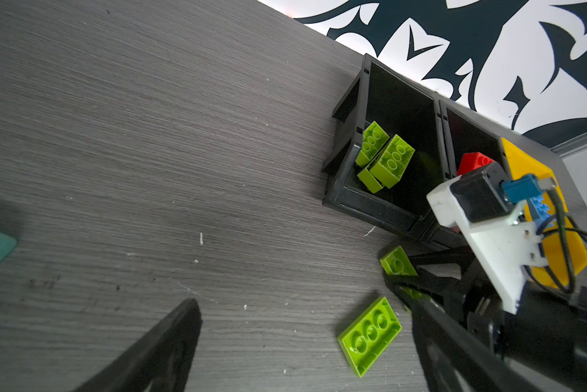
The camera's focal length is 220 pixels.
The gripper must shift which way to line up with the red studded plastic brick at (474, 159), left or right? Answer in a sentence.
For the red studded plastic brick at (474, 159), it's right.
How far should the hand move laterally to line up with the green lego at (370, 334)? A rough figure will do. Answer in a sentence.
That's 7 centimetres to the right.
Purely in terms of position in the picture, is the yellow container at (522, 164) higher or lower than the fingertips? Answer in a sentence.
The yellow container at (522, 164) is higher in the picture.
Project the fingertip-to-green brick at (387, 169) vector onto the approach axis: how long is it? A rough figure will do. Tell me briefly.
18 centimetres ahead.
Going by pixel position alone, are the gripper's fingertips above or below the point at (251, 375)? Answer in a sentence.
The gripper's fingertips appear above the point at (251, 375) in the image.
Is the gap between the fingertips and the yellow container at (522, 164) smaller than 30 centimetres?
no
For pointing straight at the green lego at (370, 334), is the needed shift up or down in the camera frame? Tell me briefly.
Down.
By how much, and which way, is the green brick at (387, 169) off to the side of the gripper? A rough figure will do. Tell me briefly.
Looks like 10 centimetres to the right.
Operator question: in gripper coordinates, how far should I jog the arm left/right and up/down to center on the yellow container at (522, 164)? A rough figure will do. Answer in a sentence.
To center the yellow container at (522, 164) on the tool axis, the gripper moves 35 centimetres to the right and 4 centimetres down.
